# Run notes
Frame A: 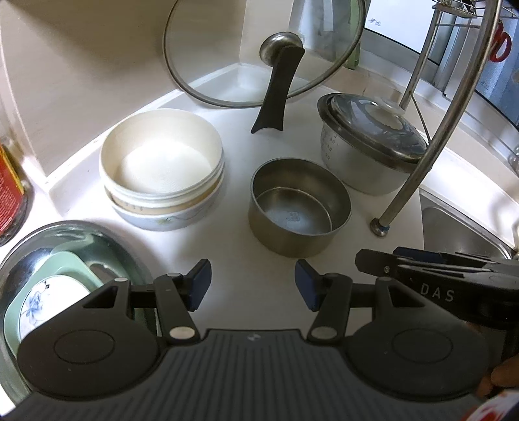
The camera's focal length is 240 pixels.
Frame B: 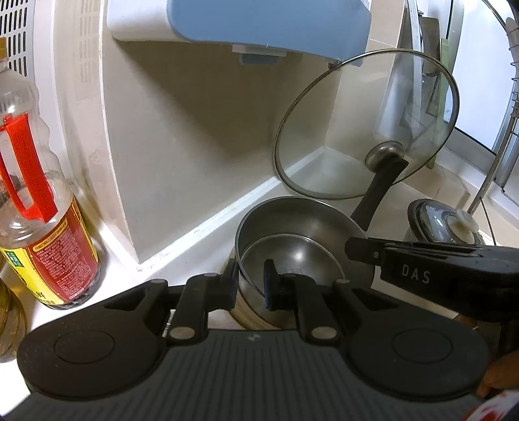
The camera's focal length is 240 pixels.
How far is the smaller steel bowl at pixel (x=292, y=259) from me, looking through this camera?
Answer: 22.0 cm
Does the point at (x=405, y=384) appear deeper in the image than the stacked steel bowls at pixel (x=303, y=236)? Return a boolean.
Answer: false
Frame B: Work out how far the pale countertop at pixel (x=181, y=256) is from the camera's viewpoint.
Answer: 25.4 cm
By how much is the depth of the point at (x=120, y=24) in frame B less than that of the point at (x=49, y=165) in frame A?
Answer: 11.4 cm
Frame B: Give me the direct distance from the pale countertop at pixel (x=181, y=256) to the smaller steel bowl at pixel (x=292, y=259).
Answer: 12.0 cm
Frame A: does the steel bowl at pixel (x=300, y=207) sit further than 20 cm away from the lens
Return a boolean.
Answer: true
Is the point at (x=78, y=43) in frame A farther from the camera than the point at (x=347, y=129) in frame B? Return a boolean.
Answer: false
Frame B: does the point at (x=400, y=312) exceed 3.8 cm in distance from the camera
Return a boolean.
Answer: true
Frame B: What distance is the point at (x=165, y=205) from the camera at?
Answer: 22.0 cm
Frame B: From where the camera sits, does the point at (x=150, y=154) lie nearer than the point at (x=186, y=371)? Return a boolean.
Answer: false
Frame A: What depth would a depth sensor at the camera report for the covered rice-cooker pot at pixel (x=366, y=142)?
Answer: 26.4 cm
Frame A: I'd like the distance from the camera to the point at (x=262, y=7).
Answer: 38.2 cm
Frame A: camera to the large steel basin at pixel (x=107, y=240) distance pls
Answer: 19.1 cm
